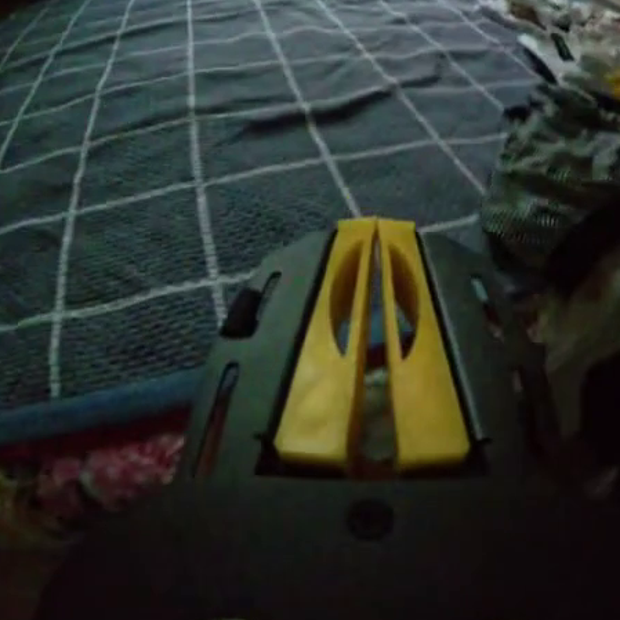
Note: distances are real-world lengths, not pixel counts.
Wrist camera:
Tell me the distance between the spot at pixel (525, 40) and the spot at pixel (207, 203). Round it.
~52 inches

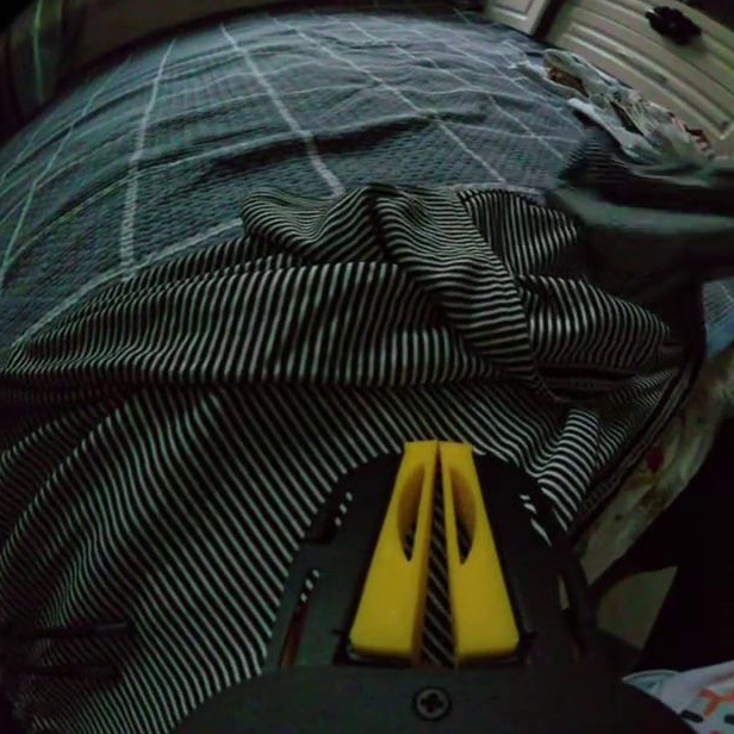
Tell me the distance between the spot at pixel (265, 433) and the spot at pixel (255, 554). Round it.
~3 inches

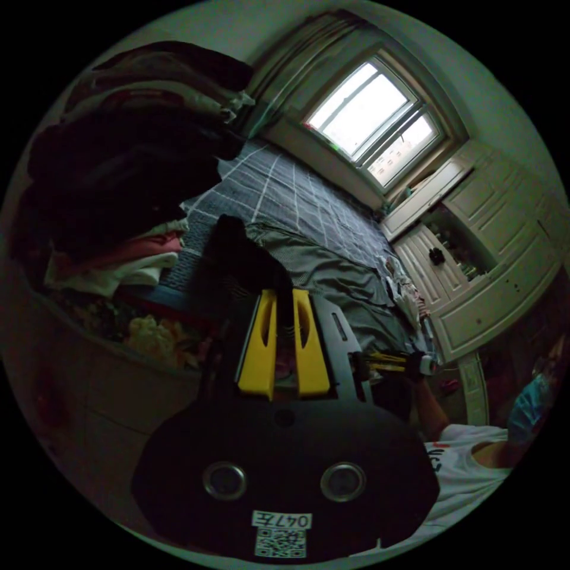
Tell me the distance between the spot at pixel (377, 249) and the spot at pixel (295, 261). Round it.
~76 inches

